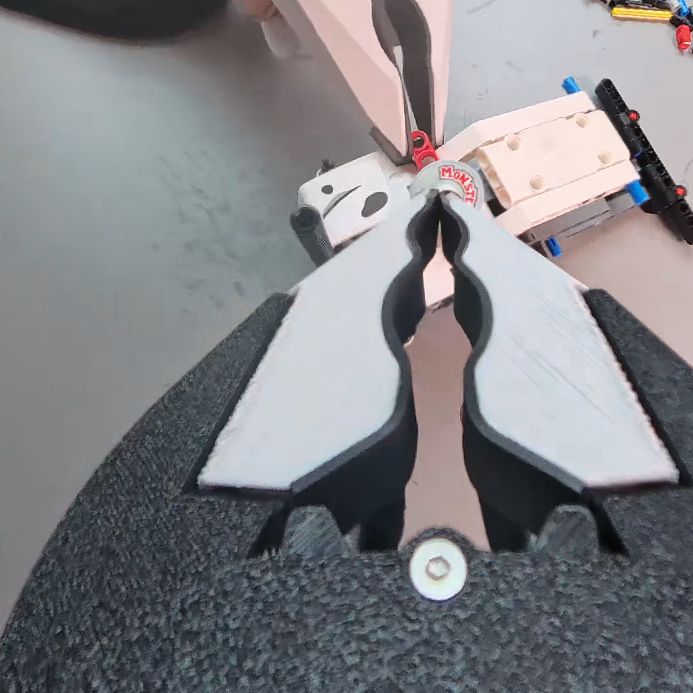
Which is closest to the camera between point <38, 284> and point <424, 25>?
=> point <424, 25>
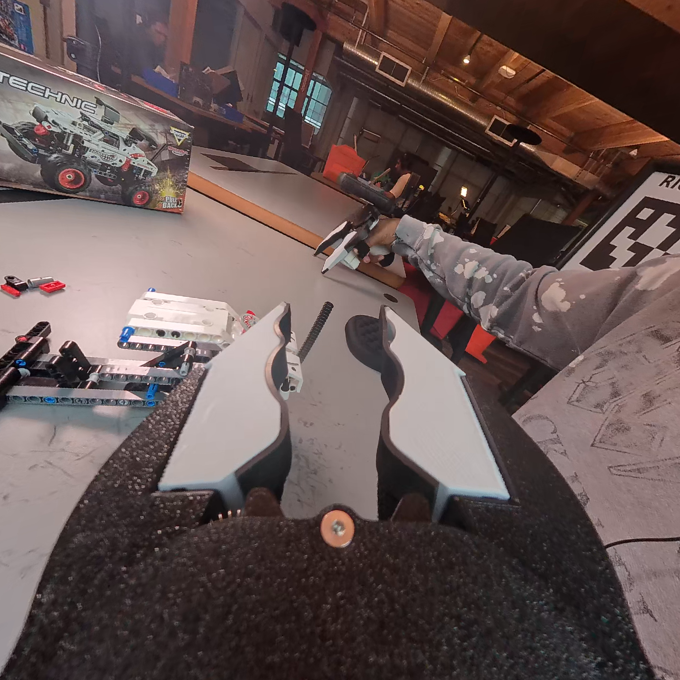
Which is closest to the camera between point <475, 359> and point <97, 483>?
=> point <97, 483>
